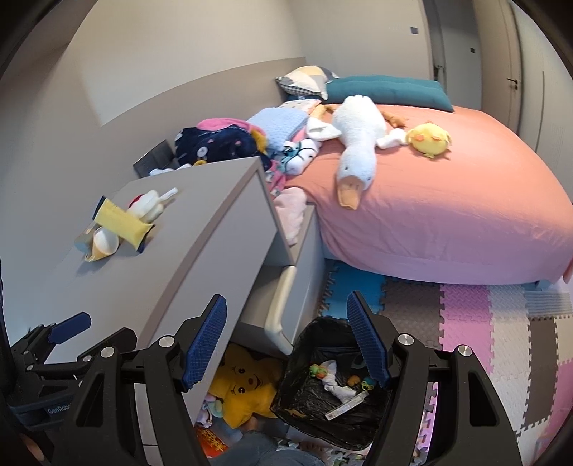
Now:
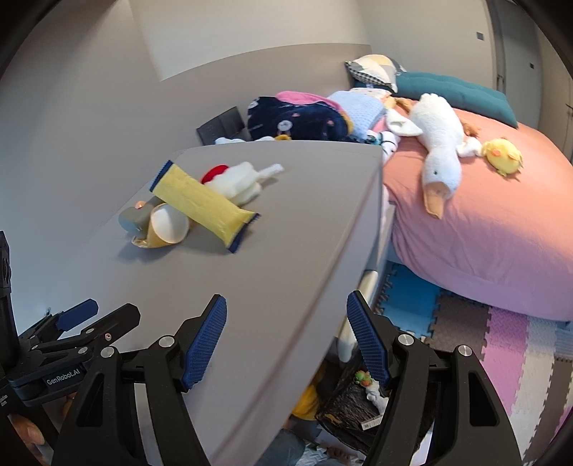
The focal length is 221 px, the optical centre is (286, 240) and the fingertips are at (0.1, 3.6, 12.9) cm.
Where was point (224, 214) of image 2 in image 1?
[133, 228]
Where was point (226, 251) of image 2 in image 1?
[136, 253]
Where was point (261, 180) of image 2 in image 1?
[163, 202]
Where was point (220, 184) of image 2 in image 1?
[134, 209]
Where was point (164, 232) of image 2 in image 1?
[103, 247]
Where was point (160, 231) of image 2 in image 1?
[100, 246]
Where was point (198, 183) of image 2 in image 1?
[120, 210]
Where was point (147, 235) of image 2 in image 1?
[92, 251]
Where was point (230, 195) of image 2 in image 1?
[140, 215]
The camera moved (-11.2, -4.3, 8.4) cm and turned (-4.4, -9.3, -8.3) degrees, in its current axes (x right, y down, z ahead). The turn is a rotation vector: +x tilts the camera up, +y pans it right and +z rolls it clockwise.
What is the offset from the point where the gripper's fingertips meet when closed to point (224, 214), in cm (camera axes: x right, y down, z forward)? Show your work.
Same point in image 1: (133, 228)
Lens distortion: too large to triangulate
Estimated depth ≈ 21.4 cm
Right of the camera ≈ -6.3 cm
Down from the camera ≈ -2.6 cm
From the fingertips = (right, down, depth) − fingertips = (-6.3, -2.6, 21.4) − (0.1, 3.6, 12.9) = (-6.4, -6.2, 8.5) cm
Between the fingers? no
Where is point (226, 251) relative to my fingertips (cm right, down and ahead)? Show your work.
Same point in image 1: (136, 253)
Lens distortion: too large to triangulate
Estimated depth ≈ 22.1 cm
Right of the camera ≈ -6.2 cm
Down from the camera ≈ 1.1 cm
From the fingertips = (right, down, depth) − fingertips = (-6.2, 1.1, 22.1) − (0.1, 3.6, 12.9) = (-6.3, -2.5, 9.2) cm
Between the fingers? no
